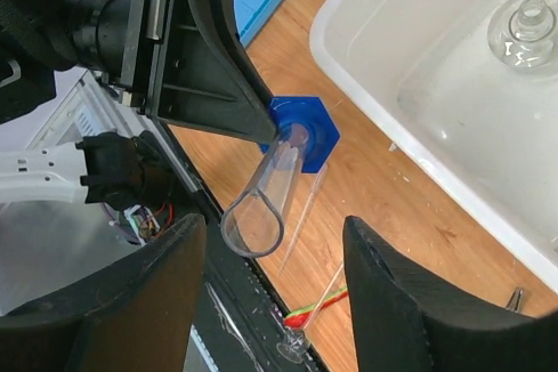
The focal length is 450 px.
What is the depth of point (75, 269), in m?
0.732
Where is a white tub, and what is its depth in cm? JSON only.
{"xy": [555, 172], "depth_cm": 43.8}
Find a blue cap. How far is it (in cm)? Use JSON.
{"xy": [307, 112], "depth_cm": 28.4}
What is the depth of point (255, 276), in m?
0.576
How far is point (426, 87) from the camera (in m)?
0.516
